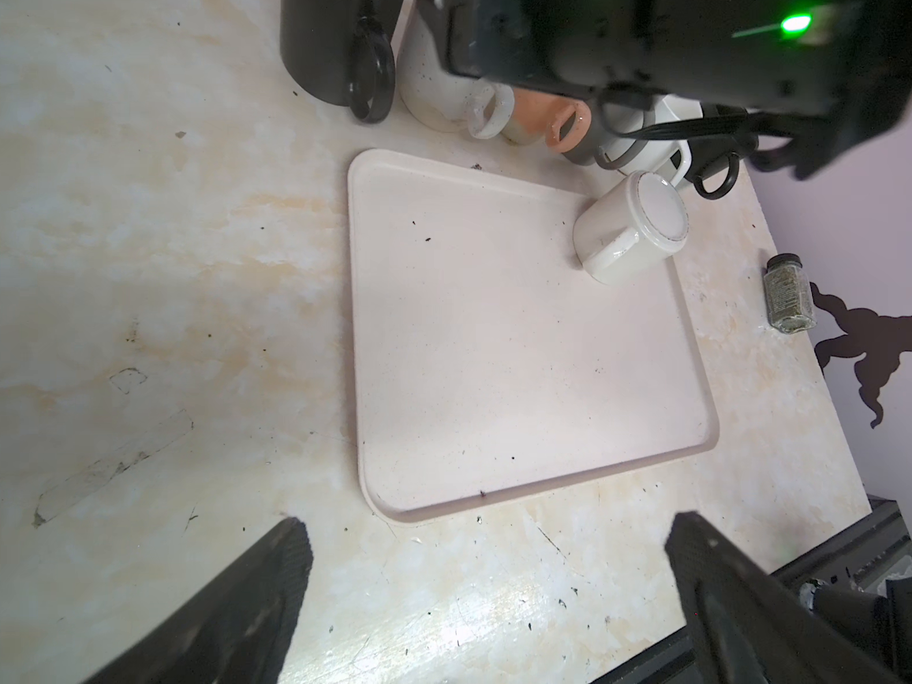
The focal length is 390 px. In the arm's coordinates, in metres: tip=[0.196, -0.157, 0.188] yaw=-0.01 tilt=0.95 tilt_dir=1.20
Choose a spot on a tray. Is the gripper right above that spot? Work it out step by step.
Tray: at (467, 351)
Going straight down, the gripper lands at: (354, 517)
Offset right in the picture ≈ 0.075 m
Offset up in the picture ≈ 0.114 m
Picture right, in the arm's axes = (cos(yaw), sin(yaw)) = (cos(-0.01), sin(-0.01)) = (1.000, -0.010)
Picture up, in the arm's axes = (-sin(yaw), cos(yaw)) = (0.010, 1.000)
Move = offset right × picture right + offset up × picture up = 0.075 × (1.000, -0.010) + 0.114 × (0.010, 1.000) = (0.076, 0.113) m
Target = tip + move = (0.196, -0.157) + (0.076, 0.113) = (0.272, -0.044) m
Distance to move = √(0.076² + 0.113²) = 0.136 m
Lined up (within 0.02 m)? 0.136 ≥ 0.02, so no
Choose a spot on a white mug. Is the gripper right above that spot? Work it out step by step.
White mug: at (632, 231)
Going straight down, the gripper lands at: (354, 517)
Offset right in the picture ≈ 0.203 m
Offset up in the picture ≈ 0.217 m
Picture right, in the arm's axes = (cos(yaw), sin(yaw)) = (cos(-0.01), sin(-0.01)) = (1.000, -0.010)
Picture up, in the arm's axes = (-sin(yaw), cos(yaw)) = (0.010, 1.000)
Move = offset right × picture right + offset up × picture up = 0.203 × (1.000, -0.010) + 0.217 × (0.010, 1.000) = (0.205, 0.215) m
Target = tip + move = (0.196, -0.157) + (0.205, 0.215) = (0.401, 0.058) m
Distance to move = √(0.205² + 0.215²) = 0.297 m
Lined up (within 0.02 m)? 0.297 ≥ 0.02, so no
